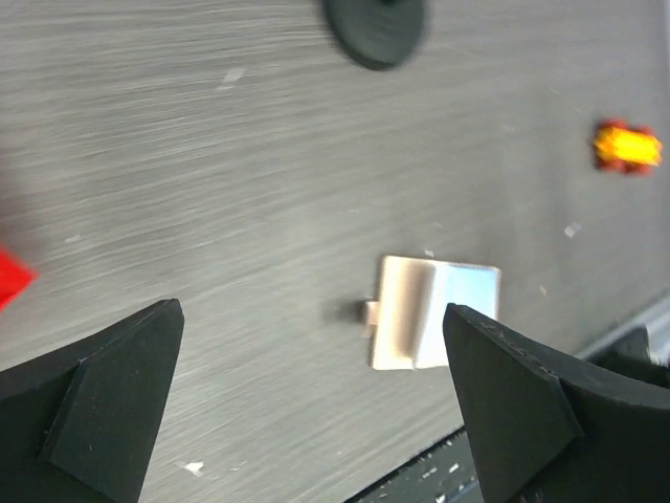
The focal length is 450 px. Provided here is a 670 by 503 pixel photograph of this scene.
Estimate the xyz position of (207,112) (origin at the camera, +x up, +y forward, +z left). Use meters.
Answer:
(0.102, 0.329, 0.094)

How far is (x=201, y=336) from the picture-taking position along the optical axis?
333 millimetres

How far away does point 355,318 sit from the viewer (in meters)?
0.404

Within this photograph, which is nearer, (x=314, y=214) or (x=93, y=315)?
(x=93, y=315)

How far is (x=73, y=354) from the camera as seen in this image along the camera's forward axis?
93 mm

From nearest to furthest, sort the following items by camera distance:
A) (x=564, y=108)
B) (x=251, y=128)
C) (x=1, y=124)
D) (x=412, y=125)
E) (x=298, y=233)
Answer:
(x=1, y=124)
(x=251, y=128)
(x=298, y=233)
(x=412, y=125)
(x=564, y=108)

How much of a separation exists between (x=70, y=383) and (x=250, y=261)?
0.889ft

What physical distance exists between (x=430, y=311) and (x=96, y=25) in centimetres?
35.7

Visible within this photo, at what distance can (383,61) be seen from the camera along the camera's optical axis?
1.283 feet

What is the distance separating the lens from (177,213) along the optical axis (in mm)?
320

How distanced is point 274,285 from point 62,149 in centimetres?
17.6

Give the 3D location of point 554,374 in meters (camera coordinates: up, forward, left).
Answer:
(-0.023, 0.085, -0.041)

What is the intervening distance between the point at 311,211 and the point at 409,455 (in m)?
0.261

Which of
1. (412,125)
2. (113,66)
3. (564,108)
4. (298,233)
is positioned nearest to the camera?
(113,66)

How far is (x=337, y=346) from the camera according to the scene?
1.298 feet

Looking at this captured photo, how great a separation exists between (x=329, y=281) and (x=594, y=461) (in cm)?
32.2

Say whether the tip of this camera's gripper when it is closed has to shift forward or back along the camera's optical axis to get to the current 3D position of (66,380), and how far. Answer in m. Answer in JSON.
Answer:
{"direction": "back", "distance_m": 0.069}

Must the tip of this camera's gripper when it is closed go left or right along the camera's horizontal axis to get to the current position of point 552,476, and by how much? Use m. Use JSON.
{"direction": "right", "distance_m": 0.047}

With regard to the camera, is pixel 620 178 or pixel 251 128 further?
pixel 620 178

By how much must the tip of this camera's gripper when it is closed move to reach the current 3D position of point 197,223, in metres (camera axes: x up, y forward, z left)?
(0.039, 0.179, 0.093)

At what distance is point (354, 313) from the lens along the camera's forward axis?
1.321 ft

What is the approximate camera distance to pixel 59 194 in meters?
0.282

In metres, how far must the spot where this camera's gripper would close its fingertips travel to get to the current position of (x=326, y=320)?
0.243

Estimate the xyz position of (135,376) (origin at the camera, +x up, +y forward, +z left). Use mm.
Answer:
(-31, 109, 49)

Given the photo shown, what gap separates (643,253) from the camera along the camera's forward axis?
2.154 ft

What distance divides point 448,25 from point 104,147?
34.1cm

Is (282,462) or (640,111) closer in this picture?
(282,462)
